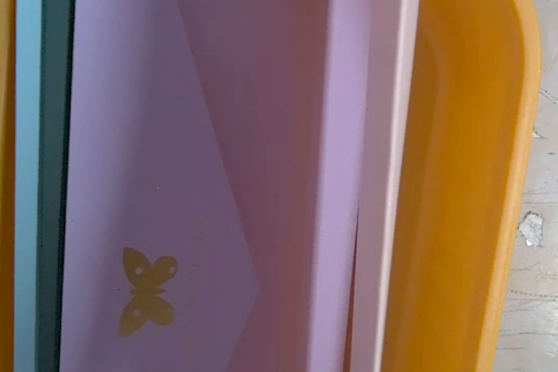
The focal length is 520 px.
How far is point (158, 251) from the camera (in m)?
0.162
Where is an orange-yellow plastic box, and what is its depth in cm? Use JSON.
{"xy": [433, 274], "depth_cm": 21.4}
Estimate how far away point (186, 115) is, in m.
0.162
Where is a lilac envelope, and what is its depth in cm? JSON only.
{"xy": [157, 283], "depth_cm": 16.3}
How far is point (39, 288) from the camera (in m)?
0.152
